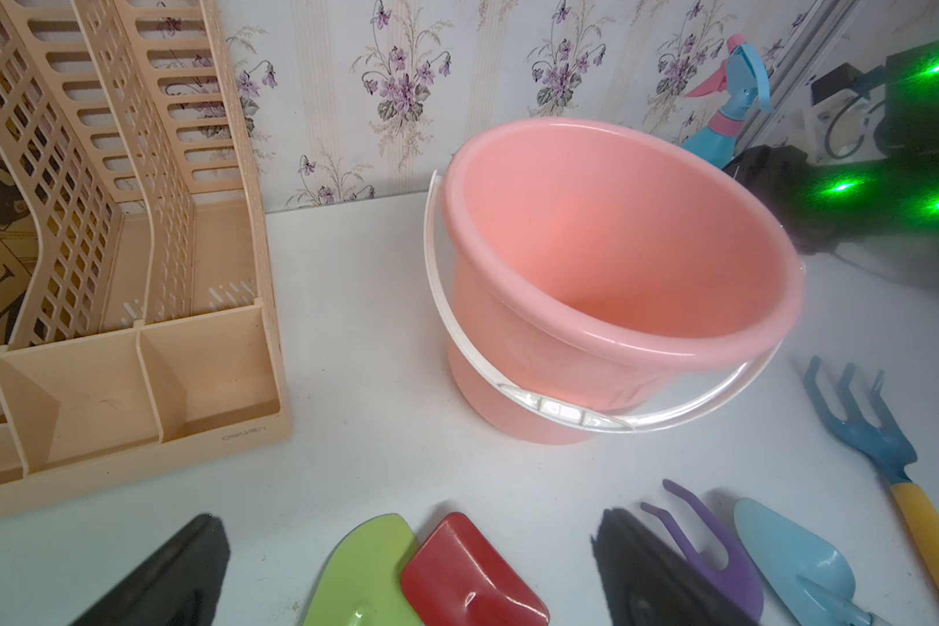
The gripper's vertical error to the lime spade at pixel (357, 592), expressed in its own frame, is 187 millimeters down.
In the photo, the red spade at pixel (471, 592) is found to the right of the gripper.
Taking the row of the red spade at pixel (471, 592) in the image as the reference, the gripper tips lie above it.
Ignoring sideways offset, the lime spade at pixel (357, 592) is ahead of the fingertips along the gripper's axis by 90 millimeters.
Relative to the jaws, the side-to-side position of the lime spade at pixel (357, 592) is 38 millimeters left.
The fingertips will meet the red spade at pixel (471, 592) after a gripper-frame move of 39 millimeters right, 189 millimeters down and 91 millimeters forward.
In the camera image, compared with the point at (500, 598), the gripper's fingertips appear higher.
